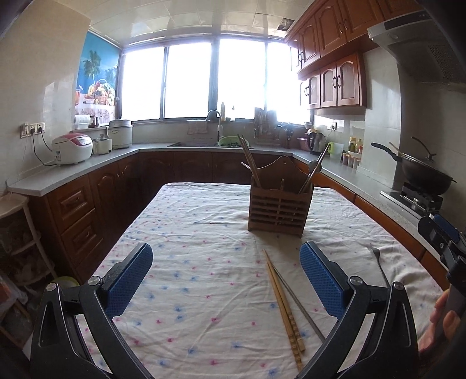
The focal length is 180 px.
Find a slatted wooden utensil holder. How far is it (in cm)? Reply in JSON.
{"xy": [279, 211], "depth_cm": 41.1}
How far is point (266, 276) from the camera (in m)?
0.297
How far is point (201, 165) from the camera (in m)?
1.591
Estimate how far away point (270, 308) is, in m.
0.229
